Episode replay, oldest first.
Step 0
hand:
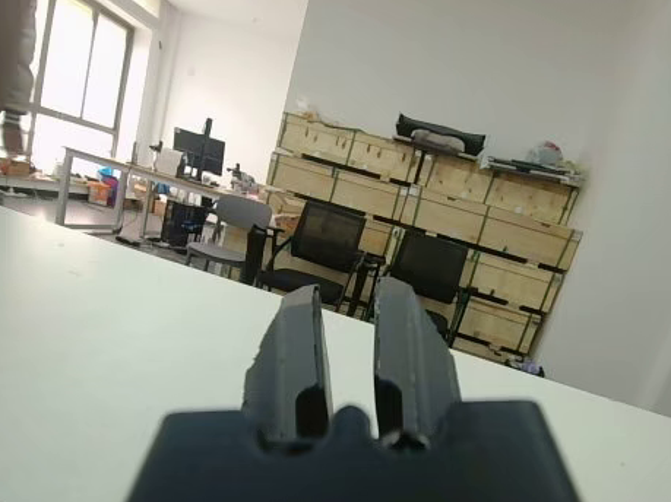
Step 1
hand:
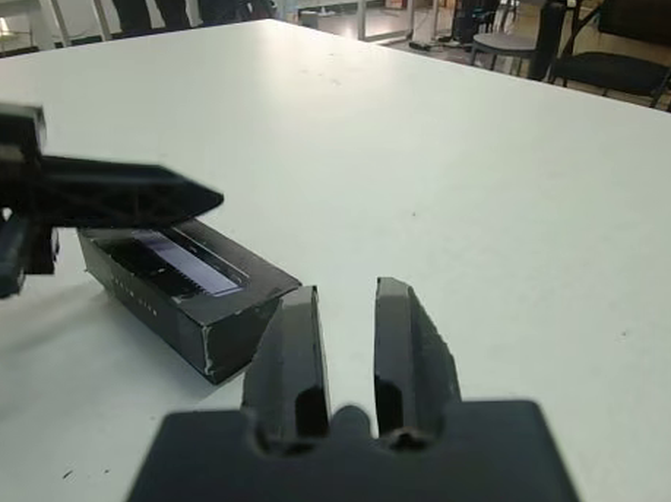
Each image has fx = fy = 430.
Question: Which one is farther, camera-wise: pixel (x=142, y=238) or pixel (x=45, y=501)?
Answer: pixel (x=142, y=238)

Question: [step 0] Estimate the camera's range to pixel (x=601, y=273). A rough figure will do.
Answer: 2.5 meters

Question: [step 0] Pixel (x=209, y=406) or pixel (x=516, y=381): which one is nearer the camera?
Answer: pixel (x=209, y=406)

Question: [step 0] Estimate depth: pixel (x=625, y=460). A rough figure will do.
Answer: 0.4 meters

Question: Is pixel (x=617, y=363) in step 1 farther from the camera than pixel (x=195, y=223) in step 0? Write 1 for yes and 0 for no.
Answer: 0

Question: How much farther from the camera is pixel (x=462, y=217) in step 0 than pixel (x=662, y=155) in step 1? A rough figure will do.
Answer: 2.6 meters

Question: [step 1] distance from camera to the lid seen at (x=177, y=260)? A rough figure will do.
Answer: 0.2 meters

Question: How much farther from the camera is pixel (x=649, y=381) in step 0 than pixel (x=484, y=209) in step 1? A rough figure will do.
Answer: 2.0 meters

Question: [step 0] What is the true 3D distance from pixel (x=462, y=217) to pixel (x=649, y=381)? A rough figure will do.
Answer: 1.5 meters

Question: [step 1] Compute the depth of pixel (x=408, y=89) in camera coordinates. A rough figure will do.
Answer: 0.6 meters

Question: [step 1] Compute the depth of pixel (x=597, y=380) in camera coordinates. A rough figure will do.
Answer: 0.2 meters

